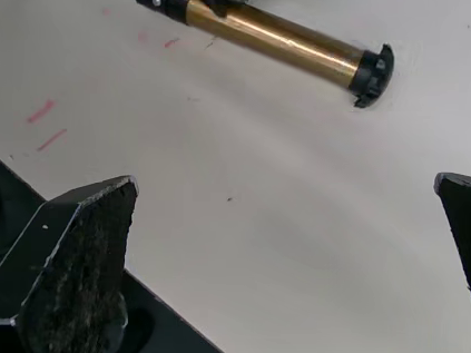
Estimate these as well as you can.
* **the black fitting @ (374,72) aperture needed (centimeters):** 2.2
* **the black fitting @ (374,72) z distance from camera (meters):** 0.286
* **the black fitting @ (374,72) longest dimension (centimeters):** 4.6
